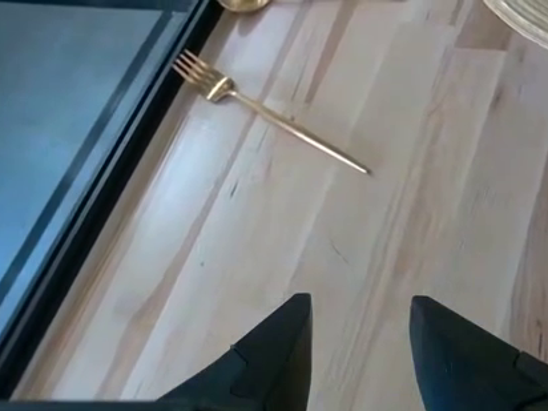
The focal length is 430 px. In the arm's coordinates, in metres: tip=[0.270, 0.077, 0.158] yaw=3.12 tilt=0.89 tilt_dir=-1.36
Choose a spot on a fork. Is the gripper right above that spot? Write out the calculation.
Fork: at (266, 112)
Going straight down, the gripper lands at: (425, 407)
Offset right in the picture ≈ -0.102 m
Offset up in the picture ≈ 0.232 m
Picture right, in the arm's axes = (cos(yaw), sin(yaw)) = (cos(3.12), sin(3.12)) = (-1.000, 0.022)
Picture up, in the arm's axes = (-sin(yaw), cos(yaw)) = (-0.022, -1.000)
Move = offset right × picture right + offset up × picture up = -0.102 × (-1.000, 0.022) + 0.232 × (-0.022, -1.000) = (0.097, -0.234) m
Target = tip + move = (0.270, 0.077) + (0.097, -0.234) = (0.367, -0.157) m
Length of the move = √(0.097² + (-0.234)²) = 0.253 m
Lined up (within 0.02 m)? 0.253 ≥ 0.02, so no
